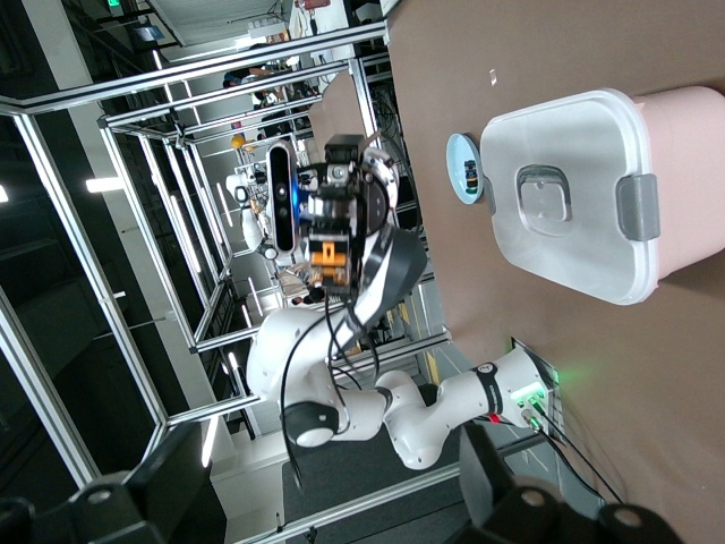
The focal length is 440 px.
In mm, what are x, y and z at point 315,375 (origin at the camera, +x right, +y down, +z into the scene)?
(-85, 174, 752)

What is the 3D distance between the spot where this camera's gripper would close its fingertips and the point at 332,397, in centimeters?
63.0

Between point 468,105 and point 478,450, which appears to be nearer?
point 478,450

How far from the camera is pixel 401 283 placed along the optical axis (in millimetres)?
544

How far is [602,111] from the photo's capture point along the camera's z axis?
1.448 ft

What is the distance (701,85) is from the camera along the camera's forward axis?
49.0 centimetres

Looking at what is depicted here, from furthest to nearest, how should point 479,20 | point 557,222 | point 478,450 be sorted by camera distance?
point 479,20 > point 557,222 > point 478,450

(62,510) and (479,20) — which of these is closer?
(62,510)

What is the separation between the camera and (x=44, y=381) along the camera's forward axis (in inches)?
40.55

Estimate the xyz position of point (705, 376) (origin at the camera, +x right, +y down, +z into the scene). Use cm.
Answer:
(46.9, 14.2, 59.9)

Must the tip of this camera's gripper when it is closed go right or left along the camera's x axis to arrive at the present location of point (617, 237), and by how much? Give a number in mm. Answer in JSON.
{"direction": "right", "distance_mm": 284}

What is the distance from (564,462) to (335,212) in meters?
0.986

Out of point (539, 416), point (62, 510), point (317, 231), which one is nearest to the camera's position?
point (62, 510)

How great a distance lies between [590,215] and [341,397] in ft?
1.767

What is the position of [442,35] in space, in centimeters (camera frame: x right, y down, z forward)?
(19.2, -59.3, 108.4)

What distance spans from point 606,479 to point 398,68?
4.319 ft

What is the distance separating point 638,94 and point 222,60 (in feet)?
4.287

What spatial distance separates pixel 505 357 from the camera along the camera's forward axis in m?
1.138

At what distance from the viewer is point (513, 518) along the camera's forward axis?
9.7 cm

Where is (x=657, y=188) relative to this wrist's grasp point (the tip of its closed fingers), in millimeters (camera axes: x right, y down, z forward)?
(301, -144, 267)

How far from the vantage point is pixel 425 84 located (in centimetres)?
128.3

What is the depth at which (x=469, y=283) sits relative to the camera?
139.1 centimetres

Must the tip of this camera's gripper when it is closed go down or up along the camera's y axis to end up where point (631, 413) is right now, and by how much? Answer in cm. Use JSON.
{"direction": "down", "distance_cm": 18.9}

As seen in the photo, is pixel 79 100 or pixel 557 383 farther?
pixel 79 100

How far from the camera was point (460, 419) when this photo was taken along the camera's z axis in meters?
1.048

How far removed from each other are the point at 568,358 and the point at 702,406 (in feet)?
1.074

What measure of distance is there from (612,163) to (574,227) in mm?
109
